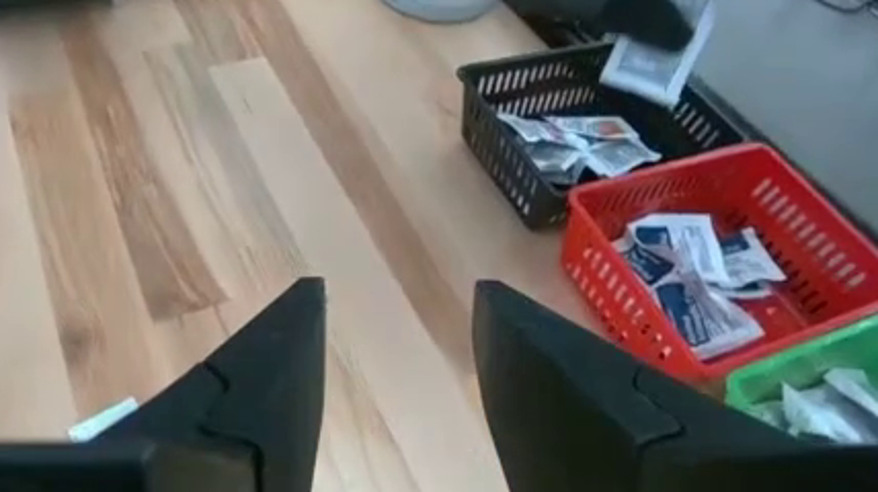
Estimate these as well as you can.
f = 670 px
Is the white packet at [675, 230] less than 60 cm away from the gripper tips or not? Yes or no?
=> yes
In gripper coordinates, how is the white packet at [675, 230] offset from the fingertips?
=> right by 18.7 cm, then down by 10.5 cm, then forward by 26.5 cm
